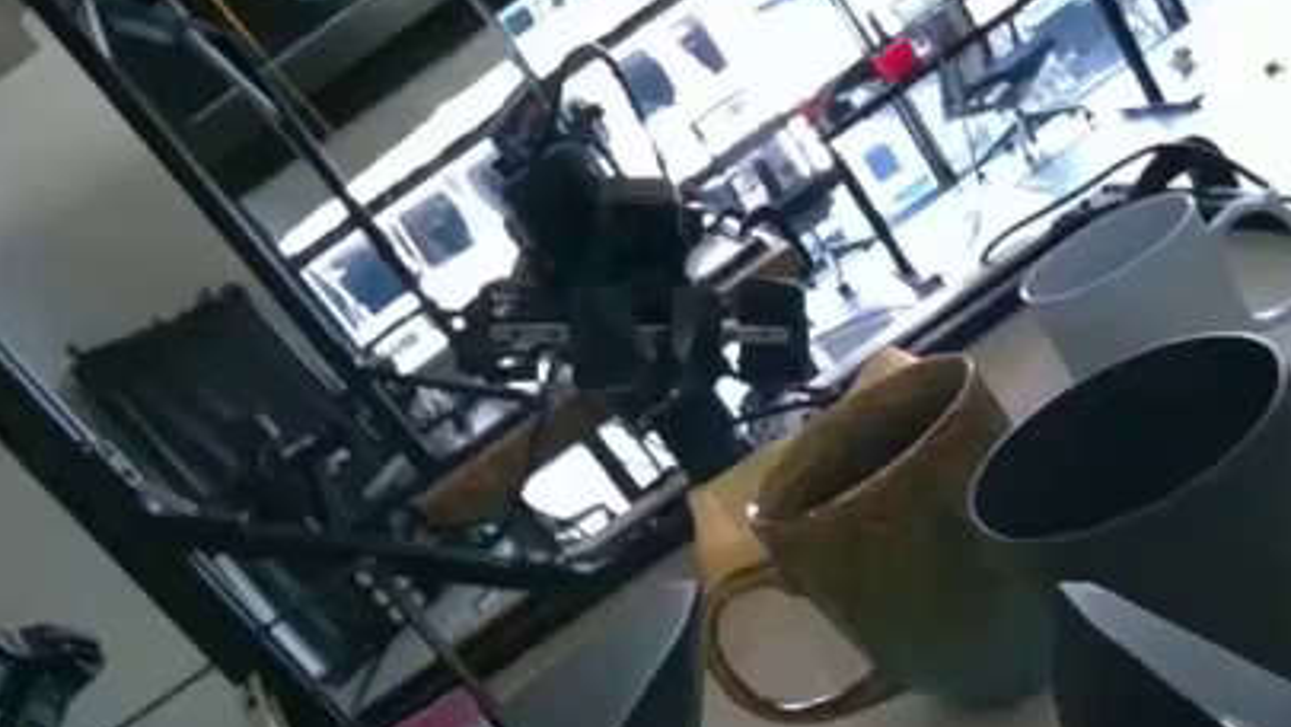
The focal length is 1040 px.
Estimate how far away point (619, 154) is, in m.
0.607
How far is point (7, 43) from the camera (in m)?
3.422
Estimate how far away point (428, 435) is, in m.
2.081
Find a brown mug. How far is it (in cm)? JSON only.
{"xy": [878, 546], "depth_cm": 35.5}
